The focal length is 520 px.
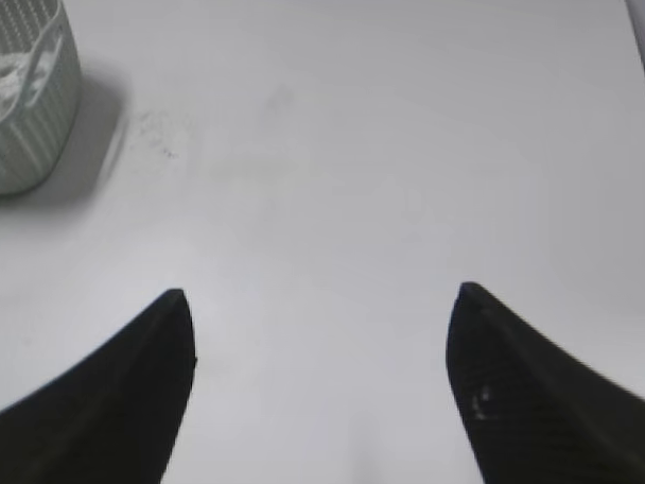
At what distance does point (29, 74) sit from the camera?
32.8 cm

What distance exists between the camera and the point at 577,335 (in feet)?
1.156

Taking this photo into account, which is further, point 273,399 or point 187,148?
point 187,148

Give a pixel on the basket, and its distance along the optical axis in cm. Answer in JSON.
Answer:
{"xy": [20, 103], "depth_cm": 31.7}

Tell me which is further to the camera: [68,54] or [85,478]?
[68,54]

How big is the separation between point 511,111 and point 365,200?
0.154 metres

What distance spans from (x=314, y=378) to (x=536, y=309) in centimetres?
15.9

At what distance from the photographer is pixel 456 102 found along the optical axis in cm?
43.7

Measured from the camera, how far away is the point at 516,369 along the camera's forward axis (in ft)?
0.288

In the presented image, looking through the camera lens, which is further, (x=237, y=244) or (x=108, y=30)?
(x=108, y=30)

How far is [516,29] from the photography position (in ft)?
1.562

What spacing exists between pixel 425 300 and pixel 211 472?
171 mm

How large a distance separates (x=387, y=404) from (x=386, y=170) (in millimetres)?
175

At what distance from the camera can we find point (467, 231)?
384 mm

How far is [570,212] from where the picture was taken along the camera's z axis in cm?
39.3

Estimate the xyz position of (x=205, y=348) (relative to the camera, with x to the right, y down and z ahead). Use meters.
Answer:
(-0.076, 0.069, 0.342)

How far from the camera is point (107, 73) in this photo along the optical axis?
1.437 ft

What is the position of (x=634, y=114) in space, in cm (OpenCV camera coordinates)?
(26.4, -10.8, 43.6)
